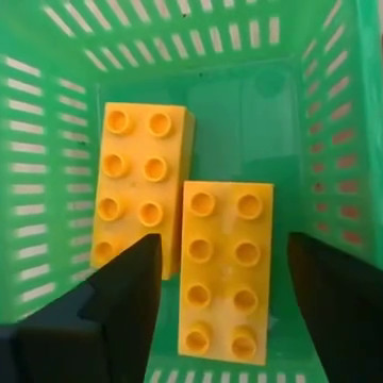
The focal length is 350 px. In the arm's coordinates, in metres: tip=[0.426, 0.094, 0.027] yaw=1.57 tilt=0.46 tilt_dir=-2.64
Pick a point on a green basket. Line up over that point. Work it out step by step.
Green basket: at (175, 64)
Going straight down, the gripper lands at: (230, 244)
Error right in the image ≈ -0.024 m
Error up in the image ≈ 0.070 m
Image right, in the arm's axes = (cos(yaw), sin(yaw)) = (cos(1.57), sin(1.57)) = (0.001, 1.000)
Image up, in the arm's axes = (-sin(yaw), cos(yaw)) = (-1.000, 0.001)
Move = error right × image right + error up × image up = -0.024 × (0.001, 1.000) + 0.070 × (-1.000, 0.001) = (-0.070, -0.024) m
Target = tip + move = (0.426, 0.094) + (-0.070, -0.024) = (0.356, 0.070) m
Distance to move = √((-0.070)² + (-0.024)²) = 0.074 m
Already lined up (within 0.02 m)? 0.074 ≥ 0.02, so no
